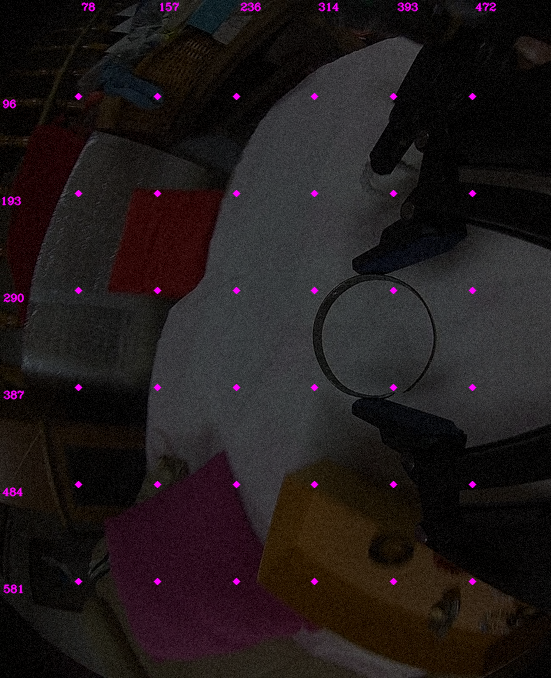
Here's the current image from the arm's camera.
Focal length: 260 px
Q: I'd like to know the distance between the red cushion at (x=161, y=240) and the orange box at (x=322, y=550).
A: 90.4 cm
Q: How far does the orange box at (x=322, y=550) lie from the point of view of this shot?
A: 23.7 cm
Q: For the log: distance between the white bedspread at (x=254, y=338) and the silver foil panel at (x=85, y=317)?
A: 77.3 cm
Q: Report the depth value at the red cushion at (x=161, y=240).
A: 74.4 cm
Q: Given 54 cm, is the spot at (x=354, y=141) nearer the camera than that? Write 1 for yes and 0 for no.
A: 1
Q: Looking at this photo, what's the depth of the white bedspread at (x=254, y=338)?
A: 41.4 cm
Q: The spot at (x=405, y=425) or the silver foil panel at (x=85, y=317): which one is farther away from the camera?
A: the silver foil panel at (x=85, y=317)
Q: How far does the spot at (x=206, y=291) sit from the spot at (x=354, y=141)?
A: 44.0 cm
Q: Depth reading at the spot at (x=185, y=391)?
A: 53.9 cm
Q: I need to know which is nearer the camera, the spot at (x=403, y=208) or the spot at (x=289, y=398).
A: the spot at (x=403, y=208)
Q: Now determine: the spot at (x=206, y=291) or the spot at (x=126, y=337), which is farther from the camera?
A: the spot at (x=126, y=337)
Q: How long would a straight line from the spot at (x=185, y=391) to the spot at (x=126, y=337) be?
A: 53.1 cm
